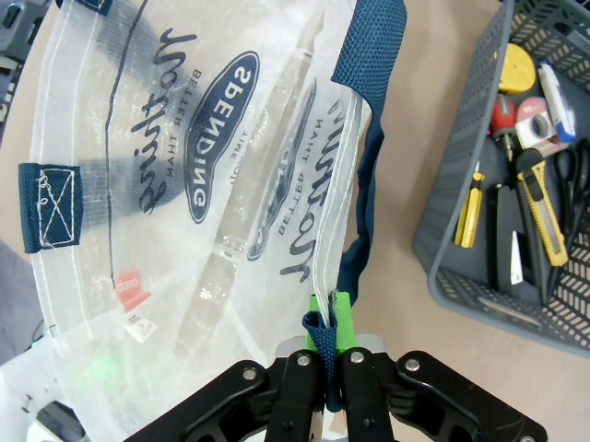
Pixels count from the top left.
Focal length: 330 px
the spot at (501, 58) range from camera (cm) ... 20.3
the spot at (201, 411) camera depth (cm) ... 7.8
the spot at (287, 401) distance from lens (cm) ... 8.2
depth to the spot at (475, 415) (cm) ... 6.8
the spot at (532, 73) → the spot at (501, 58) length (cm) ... 13.8
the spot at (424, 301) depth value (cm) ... 36.4
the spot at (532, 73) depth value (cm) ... 27.9
